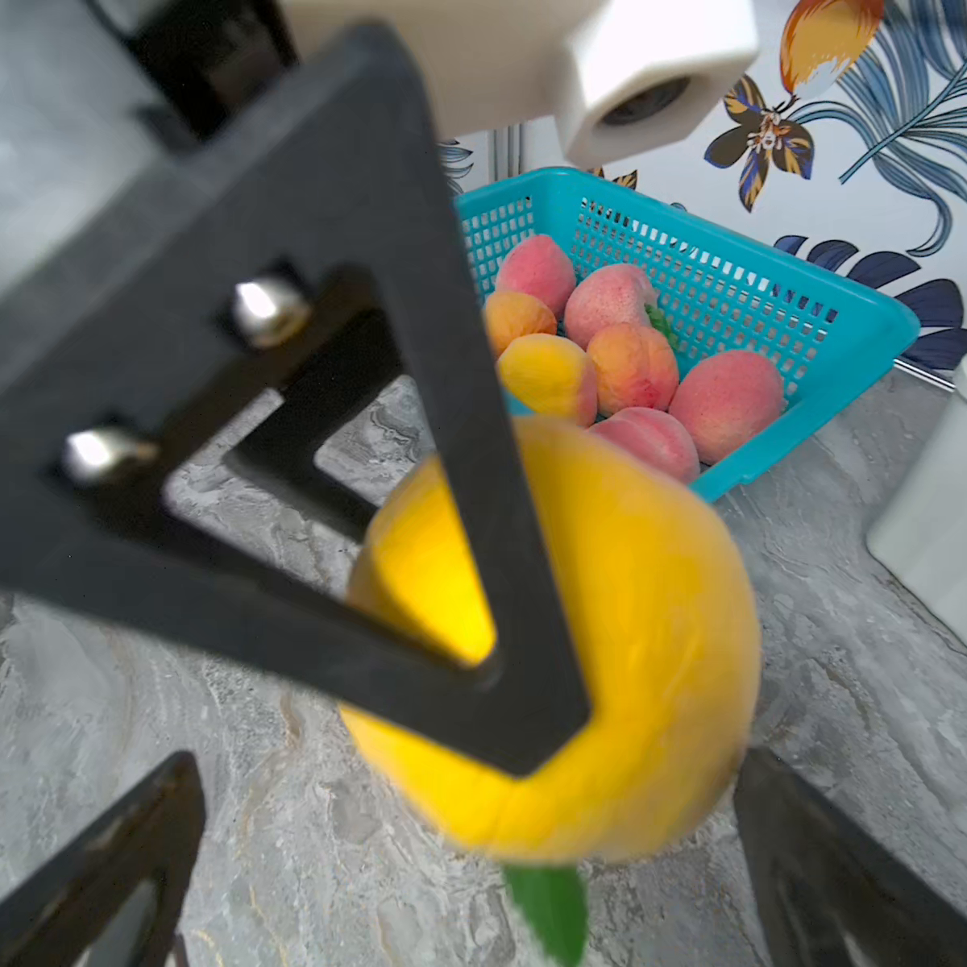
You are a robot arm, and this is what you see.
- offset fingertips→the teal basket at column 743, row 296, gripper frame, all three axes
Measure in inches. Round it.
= 8 to the right, 1 up, 15 forward
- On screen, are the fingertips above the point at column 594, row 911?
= yes
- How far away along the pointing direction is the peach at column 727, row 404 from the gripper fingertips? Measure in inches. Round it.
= 11
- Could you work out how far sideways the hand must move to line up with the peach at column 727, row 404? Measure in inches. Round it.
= 6 to the right
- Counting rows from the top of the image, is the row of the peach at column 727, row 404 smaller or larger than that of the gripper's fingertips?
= smaller
